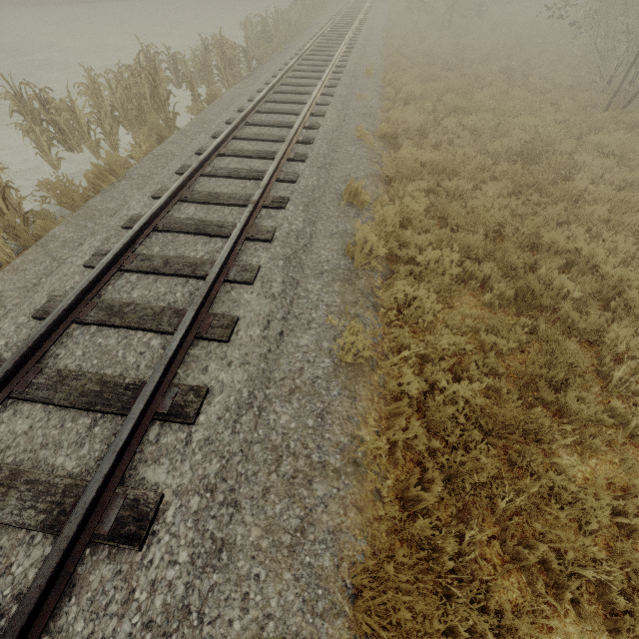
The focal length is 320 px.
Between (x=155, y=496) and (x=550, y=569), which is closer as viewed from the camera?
(x=155, y=496)

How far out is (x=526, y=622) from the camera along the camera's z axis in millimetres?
2424

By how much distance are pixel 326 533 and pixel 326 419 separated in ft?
3.21

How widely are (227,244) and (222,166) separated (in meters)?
3.20

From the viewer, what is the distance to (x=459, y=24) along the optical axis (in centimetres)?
2197

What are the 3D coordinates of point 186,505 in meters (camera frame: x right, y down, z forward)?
(-1.10, 1.53, 2.63)

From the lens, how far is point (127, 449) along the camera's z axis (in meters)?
2.83

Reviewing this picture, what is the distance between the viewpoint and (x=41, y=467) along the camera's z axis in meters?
2.81

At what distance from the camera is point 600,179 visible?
7.27m

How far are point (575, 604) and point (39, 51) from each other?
30.4 metres

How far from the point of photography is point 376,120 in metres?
9.45

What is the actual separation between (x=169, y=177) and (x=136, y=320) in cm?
399

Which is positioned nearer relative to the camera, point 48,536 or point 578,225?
point 48,536

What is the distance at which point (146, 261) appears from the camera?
461 cm

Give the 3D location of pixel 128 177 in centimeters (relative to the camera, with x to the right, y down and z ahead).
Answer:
(-407, -303, 681)

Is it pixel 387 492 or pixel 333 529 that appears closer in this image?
pixel 333 529

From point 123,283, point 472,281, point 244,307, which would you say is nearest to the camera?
point 244,307

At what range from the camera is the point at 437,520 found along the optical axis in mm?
3158

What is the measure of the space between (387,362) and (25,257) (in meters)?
5.78

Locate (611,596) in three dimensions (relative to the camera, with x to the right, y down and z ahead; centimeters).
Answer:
(240, 227, 262)

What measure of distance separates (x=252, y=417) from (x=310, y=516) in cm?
105

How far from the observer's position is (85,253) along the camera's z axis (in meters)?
4.84

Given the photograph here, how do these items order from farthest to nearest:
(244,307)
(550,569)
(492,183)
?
(492,183), (244,307), (550,569)
